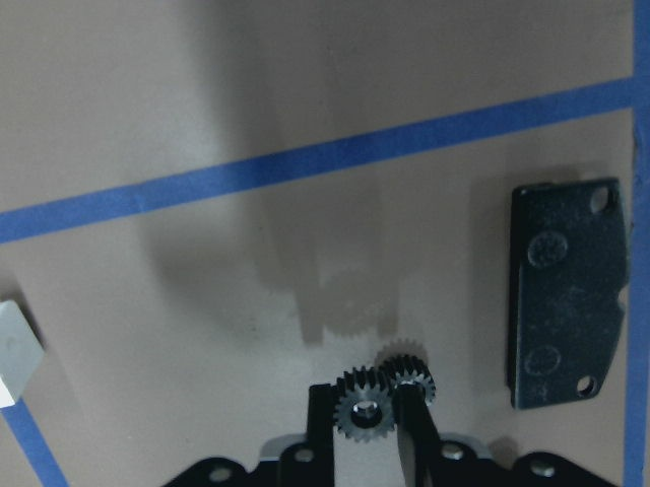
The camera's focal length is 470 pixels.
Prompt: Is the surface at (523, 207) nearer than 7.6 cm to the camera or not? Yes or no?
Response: No

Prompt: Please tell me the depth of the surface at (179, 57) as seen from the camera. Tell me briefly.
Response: It's 14.0 cm away.

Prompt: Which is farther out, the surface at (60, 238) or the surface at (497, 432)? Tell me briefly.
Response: Farther: the surface at (497, 432)

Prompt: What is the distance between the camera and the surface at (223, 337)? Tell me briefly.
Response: About 17.3 cm.

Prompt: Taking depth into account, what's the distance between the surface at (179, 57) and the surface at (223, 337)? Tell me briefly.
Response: About 9.6 cm.

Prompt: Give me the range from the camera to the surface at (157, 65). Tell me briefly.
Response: Around 14.1 cm.

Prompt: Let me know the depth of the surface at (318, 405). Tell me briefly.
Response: Its depth is about 14.2 cm.

